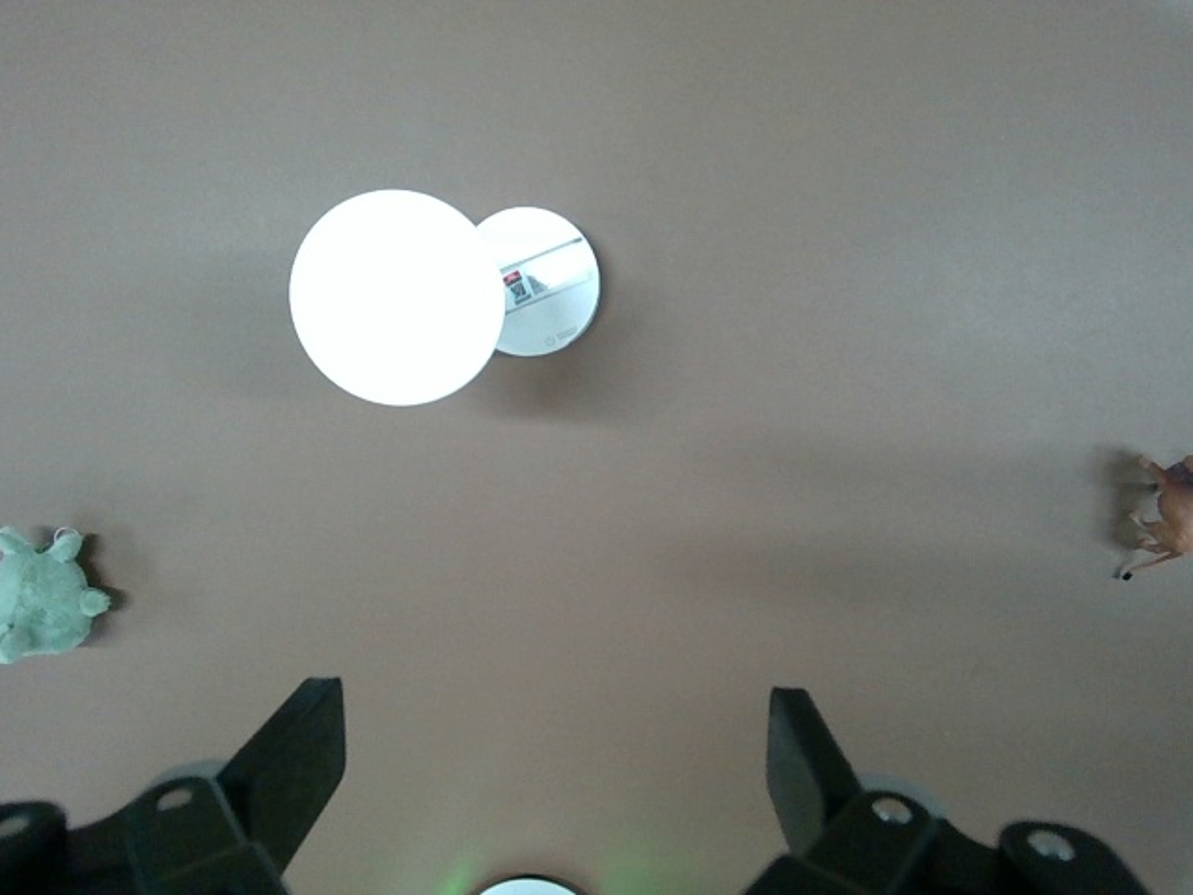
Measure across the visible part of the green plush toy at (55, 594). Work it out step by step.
Physical size ≈ 11.1 cm
Edge pixels: (55, 530), (55, 653)
Apparent size = 653 − 530 = 123 px
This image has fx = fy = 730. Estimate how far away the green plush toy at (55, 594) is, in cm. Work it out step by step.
Depth = focal length × physical size ÷ apparent size = 730 × 11.1 ÷ 123 = 65.9 cm
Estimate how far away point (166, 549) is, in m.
0.659
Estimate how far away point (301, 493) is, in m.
0.648
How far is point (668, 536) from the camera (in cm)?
64.6
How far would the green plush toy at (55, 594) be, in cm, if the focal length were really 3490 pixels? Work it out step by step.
Depth = focal length × physical size ÷ apparent size = 3490 × 11.1 ÷ 123 = 315.0 cm
